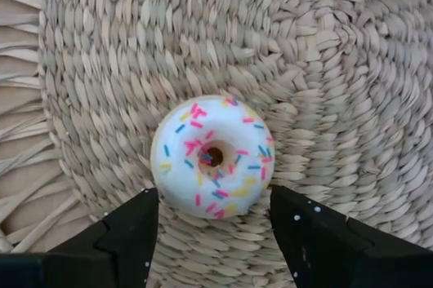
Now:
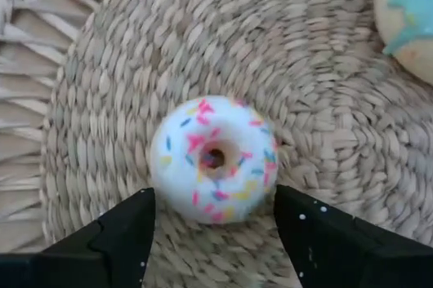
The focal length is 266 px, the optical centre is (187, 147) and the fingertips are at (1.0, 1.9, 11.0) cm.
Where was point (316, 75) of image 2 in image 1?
out of view
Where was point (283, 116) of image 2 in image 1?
[267, 26]
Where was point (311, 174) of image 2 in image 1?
[299, 77]
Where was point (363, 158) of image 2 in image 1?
[346, 55]
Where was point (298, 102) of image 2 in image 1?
[280, 10]
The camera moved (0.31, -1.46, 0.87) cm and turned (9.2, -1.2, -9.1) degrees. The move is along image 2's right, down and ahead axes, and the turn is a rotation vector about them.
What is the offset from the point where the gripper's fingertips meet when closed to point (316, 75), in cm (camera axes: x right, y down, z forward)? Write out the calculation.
Match in image 1: out of view, so can't triangulate
Estimated depth ≈ 11.9 cm
Right of the camera = (x − centre x) × depth / focal length = (316 − 187) × 11.9 / 266 = 5.8 cm
Down from the camera = (y − centre y) × depth / focal length = (75 − 147) × 11.9 / 266 = -3.2 cm
Offset = (right, down, depth) − fingertips = (5.8, -3.2, 11.9) − (1.0, 1.9, 11.0) = (4.8, -5.1, 0.9) cm
Between the fingers? no
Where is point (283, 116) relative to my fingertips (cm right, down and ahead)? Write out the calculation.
Match in image 1: (267, 26)
Lens distortion: small
Corrected for the turn = (267, 26) rotated by (-9.2, 1.2, 9.1) degrees = (283, 87)
Disparity in y = 87 − 116 = -29 px
Pixels from centre = 87 − 147 = -60 px
Depth = (focal length × move down − pixels from centre × move ahead) / disparity = (266 × (-1.46) − (-60) × 0.87) / (-29) = (-388.36 − (-52.2)) / (-29) = -336.16 / (-29) = 11.6 cm
Right of the camera = (x − centre x) × depth / focal length = (283 − 187) × 11.6 / 266 = 4.2 cm
Down from the camera = (y − centre y) × depth / focal length = (116 − 147) × 11.6 / 266 = -1.4 cm
Offset = (right, down, depth) − fingertips = (4.2, -1.4, 11.6) − (1.0, 1.9, 11.0) = (3.2, -3.3, 0.6) cm
Between the fingers? no
